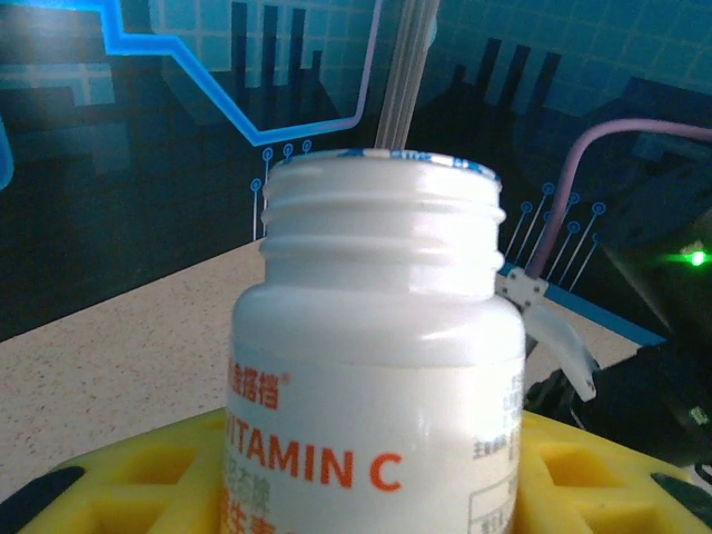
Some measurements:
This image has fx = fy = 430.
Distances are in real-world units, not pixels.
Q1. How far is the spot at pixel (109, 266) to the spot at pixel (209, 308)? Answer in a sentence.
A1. The spot at pixel (109, 266) and the spot at pixel (209, 308) sit about 4.4 inches from each other.

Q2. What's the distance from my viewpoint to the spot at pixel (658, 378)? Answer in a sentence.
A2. Seen from the camera, the spot at pixel (658, 378) lies at a depth of 8.3 inches.

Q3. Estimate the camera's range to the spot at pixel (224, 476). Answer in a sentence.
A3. The estimated depth of the spot at pixel (224, 476) from the camera is 2.5 inches.

